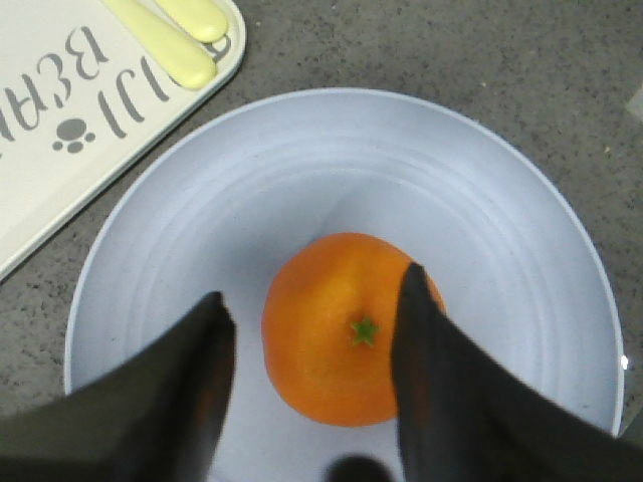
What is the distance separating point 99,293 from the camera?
0.21m

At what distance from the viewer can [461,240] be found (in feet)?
0.78

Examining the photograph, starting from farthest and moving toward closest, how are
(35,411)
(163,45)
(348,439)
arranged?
(163,45)
(348,439)
(35,411)

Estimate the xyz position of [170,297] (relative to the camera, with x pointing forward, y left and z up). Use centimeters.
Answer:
(22.5, 6.9, -3.6)

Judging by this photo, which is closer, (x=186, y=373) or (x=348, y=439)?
(x=186, y=373)

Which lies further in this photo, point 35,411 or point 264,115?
point 264,115

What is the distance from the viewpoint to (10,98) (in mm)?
257

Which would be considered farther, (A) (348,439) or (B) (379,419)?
(A) (348,439)

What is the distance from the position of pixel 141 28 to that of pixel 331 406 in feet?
0.70

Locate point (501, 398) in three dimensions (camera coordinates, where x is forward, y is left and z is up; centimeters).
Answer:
(7.7, -2.8, -2.8)

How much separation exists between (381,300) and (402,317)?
5.2 centimetres

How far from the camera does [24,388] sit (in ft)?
0.72

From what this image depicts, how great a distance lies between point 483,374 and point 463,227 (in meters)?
0.16

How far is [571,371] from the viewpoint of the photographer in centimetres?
21.8

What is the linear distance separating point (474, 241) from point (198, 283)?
5.21 inches

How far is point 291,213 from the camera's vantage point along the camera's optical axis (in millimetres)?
239

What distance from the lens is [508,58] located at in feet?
0.88

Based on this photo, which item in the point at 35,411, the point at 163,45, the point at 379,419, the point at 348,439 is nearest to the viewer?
the point at 35,411

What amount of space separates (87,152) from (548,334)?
0.780ft

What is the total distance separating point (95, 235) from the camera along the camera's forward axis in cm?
23.8

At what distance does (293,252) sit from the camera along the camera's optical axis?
23.7 centimetres

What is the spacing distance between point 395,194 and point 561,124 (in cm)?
9.8

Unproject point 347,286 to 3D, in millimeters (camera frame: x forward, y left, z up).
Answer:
(173, -9, -24)
